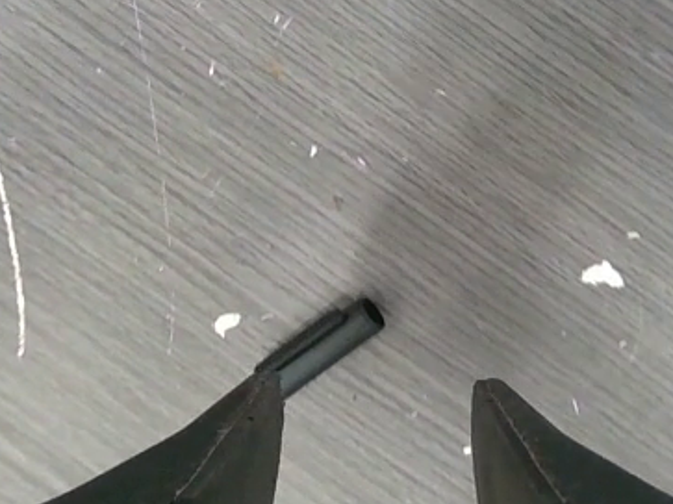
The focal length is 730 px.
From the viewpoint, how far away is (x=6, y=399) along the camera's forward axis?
241 mm

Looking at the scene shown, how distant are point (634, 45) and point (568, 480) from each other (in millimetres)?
124

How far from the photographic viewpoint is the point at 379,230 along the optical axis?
198 millimetres

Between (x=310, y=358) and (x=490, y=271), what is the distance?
0.06 meters

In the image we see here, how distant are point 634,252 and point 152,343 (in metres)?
0.14

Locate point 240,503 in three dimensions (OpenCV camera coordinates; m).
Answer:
(-0.014, 0.038, 0.108)

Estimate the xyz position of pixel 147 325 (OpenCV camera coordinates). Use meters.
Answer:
(-0.057, 0.022, 0.222)

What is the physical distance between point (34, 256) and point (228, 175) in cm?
6.9

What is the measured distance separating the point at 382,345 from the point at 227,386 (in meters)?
0.05

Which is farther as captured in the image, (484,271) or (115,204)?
(115,204)

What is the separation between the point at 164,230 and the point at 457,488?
0.11 m

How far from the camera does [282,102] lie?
19.7 centimetres

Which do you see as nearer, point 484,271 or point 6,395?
point 484,271

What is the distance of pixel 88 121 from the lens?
21.2 centimetres

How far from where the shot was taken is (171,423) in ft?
0.75

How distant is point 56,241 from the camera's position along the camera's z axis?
0.22m

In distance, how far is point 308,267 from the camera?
20.5 centimetres

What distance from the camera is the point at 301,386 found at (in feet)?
0.69

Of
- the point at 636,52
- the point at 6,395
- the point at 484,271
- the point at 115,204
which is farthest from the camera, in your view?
the point at 6,395

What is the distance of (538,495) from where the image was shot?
0.08 m

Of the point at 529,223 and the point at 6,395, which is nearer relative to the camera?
the point at 529,223

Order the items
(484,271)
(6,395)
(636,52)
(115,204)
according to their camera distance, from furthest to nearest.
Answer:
(6,395) > (115,204) > (484,271) > (636,52)

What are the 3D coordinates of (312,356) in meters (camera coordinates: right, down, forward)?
(-0.007, 0.030, 0.204)
